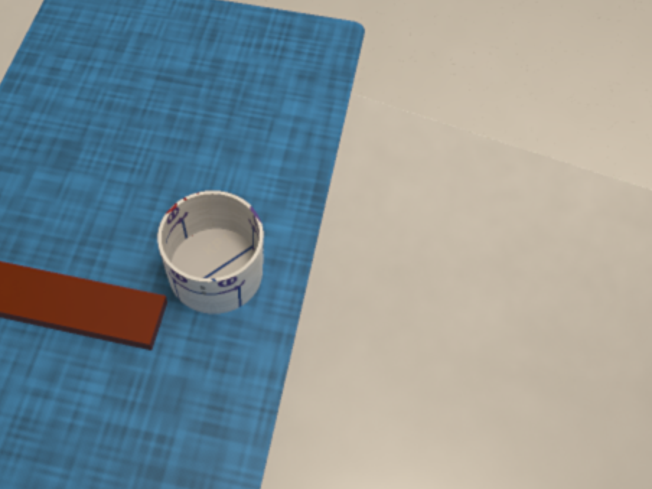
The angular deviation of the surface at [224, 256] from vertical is 90 deg.
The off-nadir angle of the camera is 30 deg.
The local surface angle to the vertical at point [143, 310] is 90 deg.
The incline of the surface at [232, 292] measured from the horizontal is 89 deg.
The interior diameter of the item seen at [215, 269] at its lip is 5 cm.
